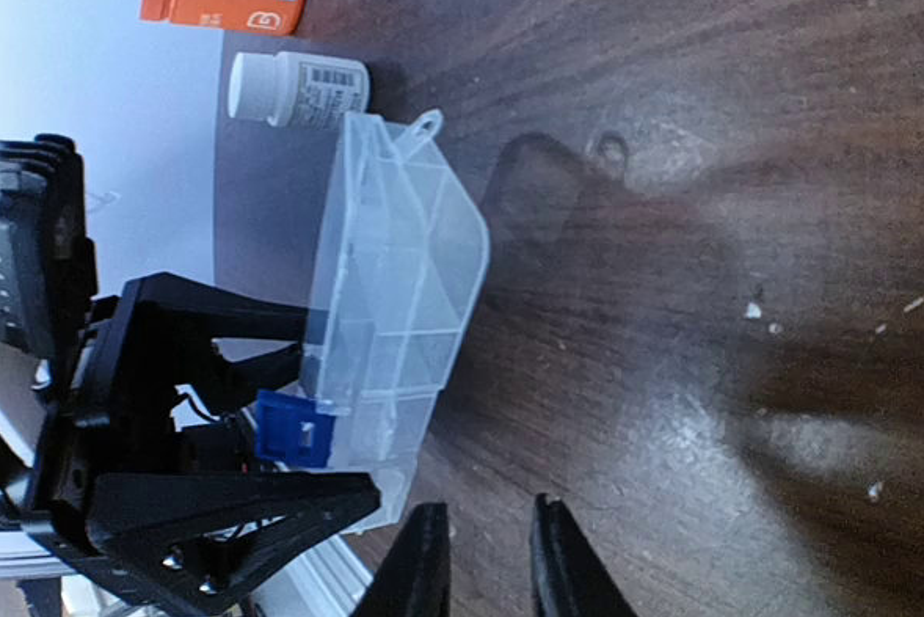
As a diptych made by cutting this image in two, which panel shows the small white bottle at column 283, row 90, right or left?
Left
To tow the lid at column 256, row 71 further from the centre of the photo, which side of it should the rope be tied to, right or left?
Left
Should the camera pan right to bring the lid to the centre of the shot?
No
